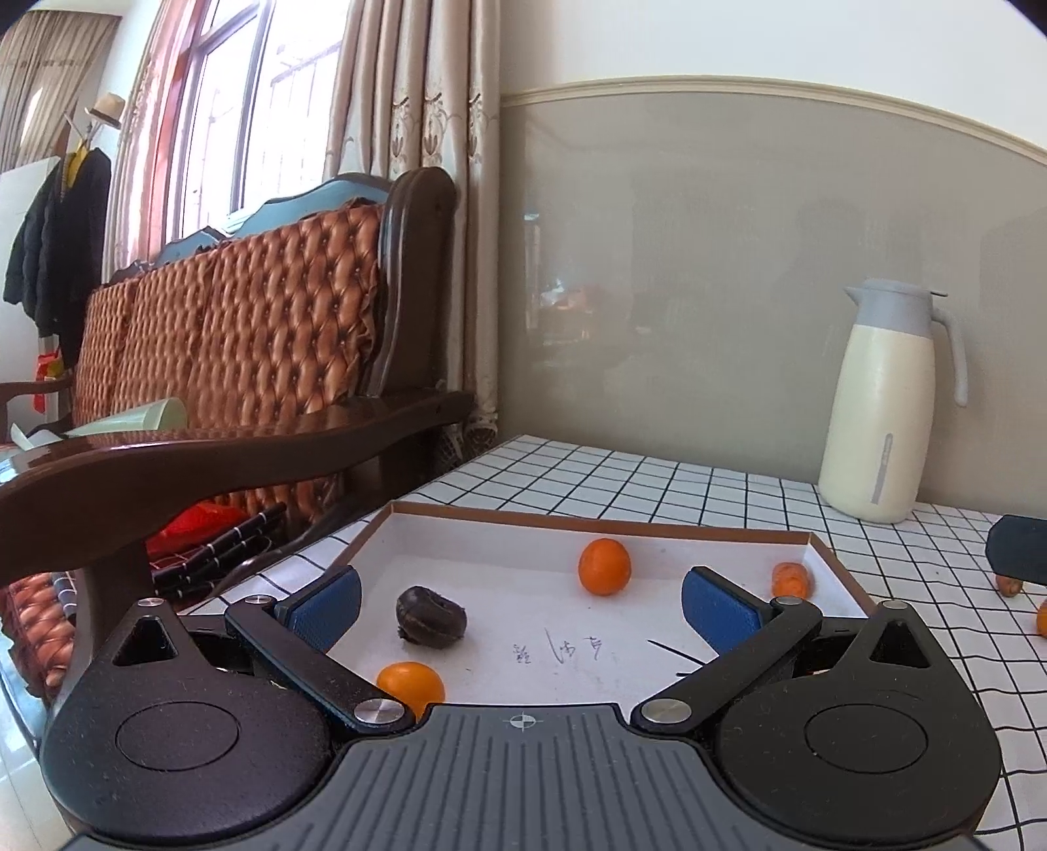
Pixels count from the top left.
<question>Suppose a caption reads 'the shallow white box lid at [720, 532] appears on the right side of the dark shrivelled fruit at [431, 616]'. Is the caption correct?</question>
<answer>yes</answer>
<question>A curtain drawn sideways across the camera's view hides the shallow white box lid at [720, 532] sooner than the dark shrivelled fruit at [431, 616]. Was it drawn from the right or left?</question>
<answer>right</answer>
